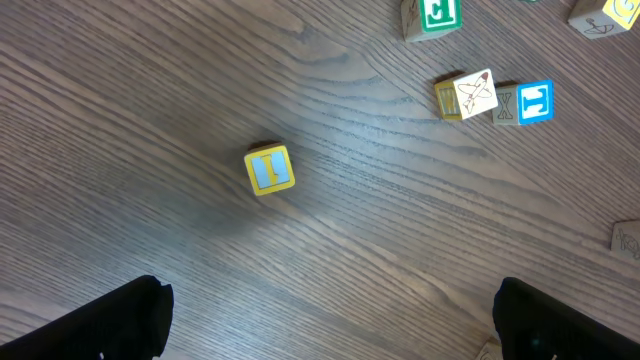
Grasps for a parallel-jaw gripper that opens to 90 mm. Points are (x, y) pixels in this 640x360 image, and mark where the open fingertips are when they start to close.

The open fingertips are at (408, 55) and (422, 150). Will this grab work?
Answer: No

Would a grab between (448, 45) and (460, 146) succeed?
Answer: Yes

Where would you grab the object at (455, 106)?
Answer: [[454, 63], [463, 126]]

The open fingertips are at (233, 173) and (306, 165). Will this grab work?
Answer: Yes

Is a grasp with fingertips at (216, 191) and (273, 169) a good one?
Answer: No

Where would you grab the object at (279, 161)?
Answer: [[236, 174], [302, 156]]

